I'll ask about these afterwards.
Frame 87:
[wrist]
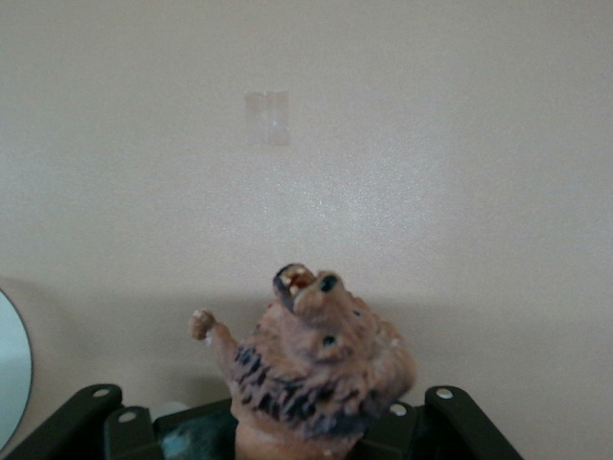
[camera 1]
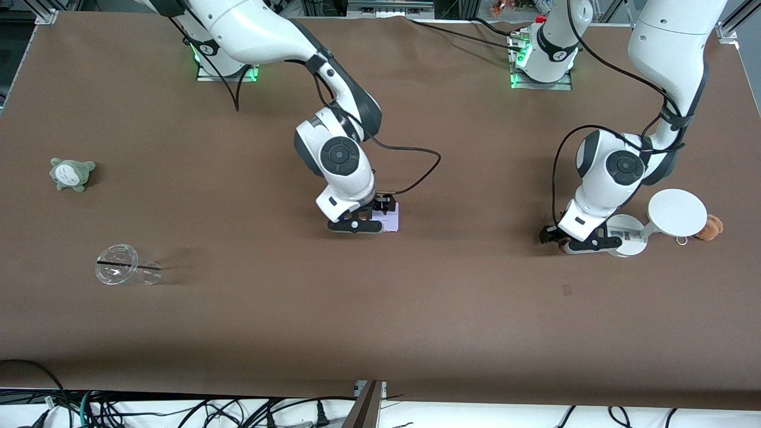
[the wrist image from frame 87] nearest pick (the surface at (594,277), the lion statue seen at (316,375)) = The lion statue seen at (316,375).
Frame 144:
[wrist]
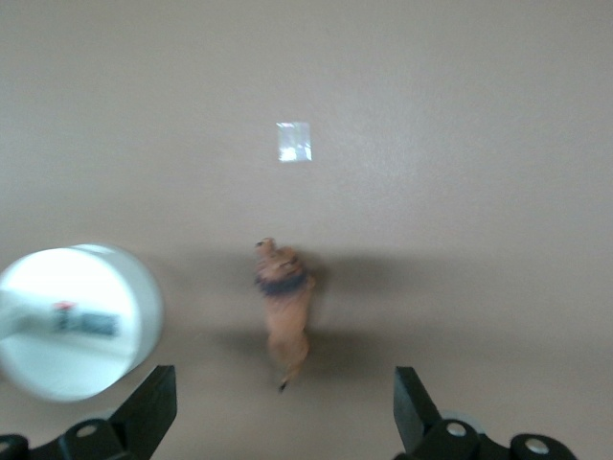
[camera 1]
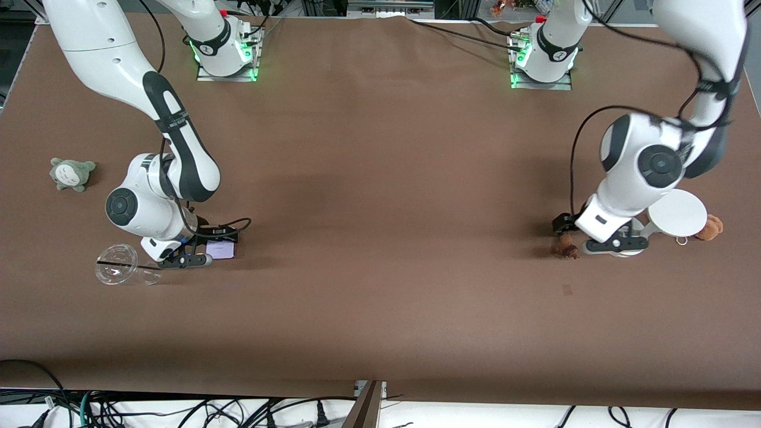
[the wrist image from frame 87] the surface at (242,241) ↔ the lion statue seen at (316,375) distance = 12.1 cm.
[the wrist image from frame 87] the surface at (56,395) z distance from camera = 18.7 cm.
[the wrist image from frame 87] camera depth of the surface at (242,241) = 18.9 cm.
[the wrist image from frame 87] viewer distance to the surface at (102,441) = 10.0 cm.
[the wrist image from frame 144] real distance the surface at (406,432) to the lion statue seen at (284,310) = 15.4 cm.
